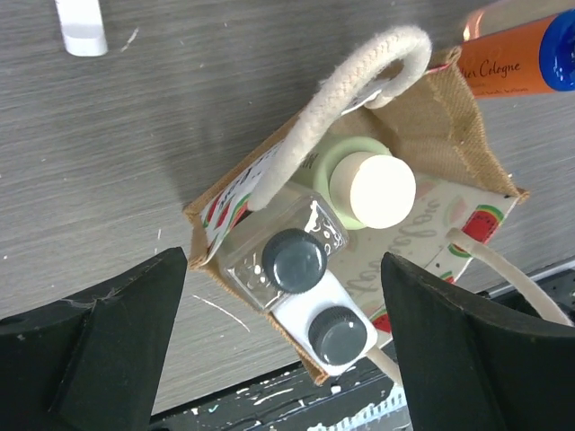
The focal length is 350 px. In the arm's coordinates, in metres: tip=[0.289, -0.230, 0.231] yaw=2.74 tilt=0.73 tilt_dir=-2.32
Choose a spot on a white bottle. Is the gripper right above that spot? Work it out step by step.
White bottle: pixel (336, 335)
Going straight down, the gripper lands at: (251, 224)
Gap right in the picture: about 0.047 m
Gap up in the picture: about -0.066 m
Picture right, in the arm's axes = (cos(yaw), sin(yaw)) = (cos(2.74), sin(2.74)) = (-0.920, 0.391)
Picture up, in the arm's axes = (-sin(yaw), cos(yaw)) = (-0.391, -0.920)
Move = gap right * picture right + gap up * picture up = 0.047 * (-0.920, 0.391) + (-0.066) * (-0.391, -0.920) = (-0.017, 0.079) m
Target = tip + move = (0.289, -0.230) + (-0.017, 0.079) = (0.272, -0.151) m
Length of the move = sqrt((-0.017)^2 + 0.079^2) = 0.081 m
Lined up (within 0.02 m)? 0.081 >= 0.02, so no
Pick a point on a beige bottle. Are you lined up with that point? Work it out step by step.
Beige bottle: pixel (371, 188)
Going straight down, the gripper lands at: (251, 224)
Gap right in the picture: about 0.073 m
Gap up in the picture: about 0.021 m
Picture right, in the arm's axes = (cos(yaw), sin(yaw)) = (cos(2.74), sin(2.74)) = (-0.920, 0.391)
Picture up, in the arm's axes = (-sin(yaw), cos(yaw)) = (-0.391, -0.920)
Move = gap right * picture right + gap up * picture up = 0.073 * (-0.920, 0.391) + 0.021 * (-0.391, -0.920) = (-0.075, 0.009) m
Target = tip + move = (0.289, -0.230) + (-0.075, 0.009) = (0.214, -0.221) m
Length of the move = sqrt((-0.075)^2 + 0.009^2) = 0.076 m
Lined up (within 0.02 m)? 0.076 >= 0.02, so no
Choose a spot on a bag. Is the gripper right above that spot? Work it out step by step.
Bag: pixel (450, 135)
Going straight down, the gripper lands at: (251, 224)
Gap right in the picture: about 0.150 m
Gap up in the picture: about 0.056 m
Picture right, in the arm's axes = (cos(yaw), sin(yaw)) = (cos(2.74), sin(2.74)) = (-0.920, 0.391)
Picture up, in the arm's axes = (-sin(yaw), cos(yaw)) = (-0.391, -0.920)
Move = gap right * picture right + gap up * picture up = 0.150 * (-0.920, 0.391) + 0.056 * (-0.391, -0.920) = (-0.160, 0.007) m
Target = tip + move = (0.289, -0.230) + (-0.160, 0.007) = (0.129, -0.223) m
Length of the move = sqrt((-0.160)^2 + 0.007^2) = 0.160 m
Lined up (within 0.02 m)? 0.160 >= 0.02, so no
